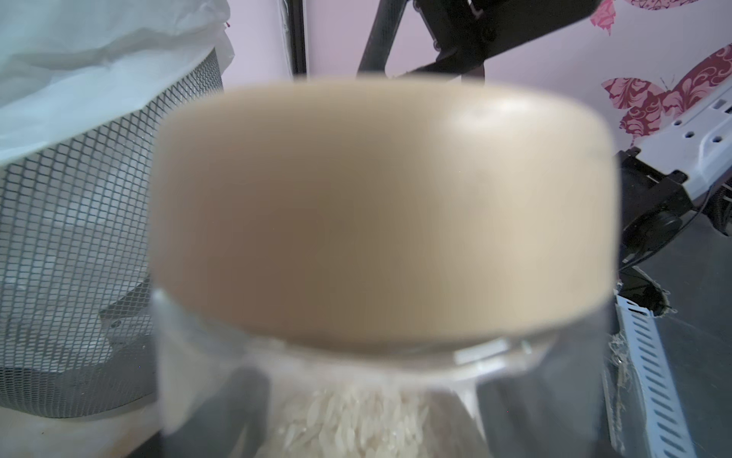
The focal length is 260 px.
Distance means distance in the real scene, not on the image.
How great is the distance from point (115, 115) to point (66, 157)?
2.9 centimetres

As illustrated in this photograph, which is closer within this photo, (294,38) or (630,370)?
(630,370)

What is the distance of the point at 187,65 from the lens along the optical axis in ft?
0.44

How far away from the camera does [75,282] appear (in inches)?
5.40

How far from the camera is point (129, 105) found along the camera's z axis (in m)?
0.11

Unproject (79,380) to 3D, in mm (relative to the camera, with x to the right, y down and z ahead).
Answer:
(-204, 106, 179)

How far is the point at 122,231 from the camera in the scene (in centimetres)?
14.3

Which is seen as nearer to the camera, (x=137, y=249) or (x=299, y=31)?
(x=137, y=249)

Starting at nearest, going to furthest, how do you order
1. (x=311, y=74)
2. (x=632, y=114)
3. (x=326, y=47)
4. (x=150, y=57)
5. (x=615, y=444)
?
(x=150, y=57) < (x=615, y=444) < (x=632, y=114) < (x=326, y=47) < (x=311, y=74)

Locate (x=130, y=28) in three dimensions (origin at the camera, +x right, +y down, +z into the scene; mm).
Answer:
(-89, -67, 94)

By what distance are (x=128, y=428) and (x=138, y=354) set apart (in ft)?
0.17

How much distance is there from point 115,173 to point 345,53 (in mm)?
732

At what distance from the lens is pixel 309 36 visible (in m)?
0.75

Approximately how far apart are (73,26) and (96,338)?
173 mm

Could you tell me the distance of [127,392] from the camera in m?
0.21

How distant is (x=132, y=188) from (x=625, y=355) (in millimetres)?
454

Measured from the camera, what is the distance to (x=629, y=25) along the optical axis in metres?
0.47

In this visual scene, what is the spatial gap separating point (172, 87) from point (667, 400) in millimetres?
477

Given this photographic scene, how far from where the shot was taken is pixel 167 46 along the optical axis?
0.387ft

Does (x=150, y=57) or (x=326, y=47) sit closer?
(x=150, y=57)

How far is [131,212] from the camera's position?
0.472 ft

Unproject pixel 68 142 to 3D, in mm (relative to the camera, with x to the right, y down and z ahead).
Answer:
(-127, -30, 107)

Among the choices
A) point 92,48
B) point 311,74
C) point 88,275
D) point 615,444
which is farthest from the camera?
point 311,74
